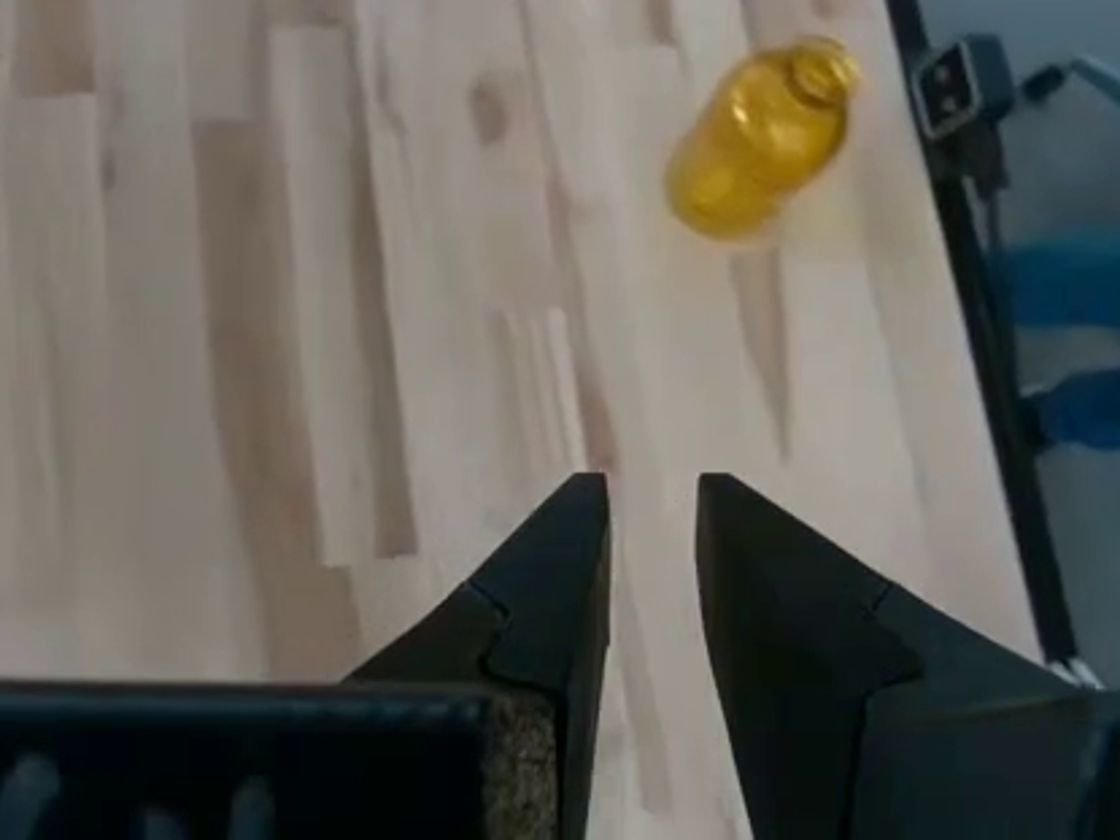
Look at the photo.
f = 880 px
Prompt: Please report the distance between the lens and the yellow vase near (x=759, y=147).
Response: about 39.2 centimeters

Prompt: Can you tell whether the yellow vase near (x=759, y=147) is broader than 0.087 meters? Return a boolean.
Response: false

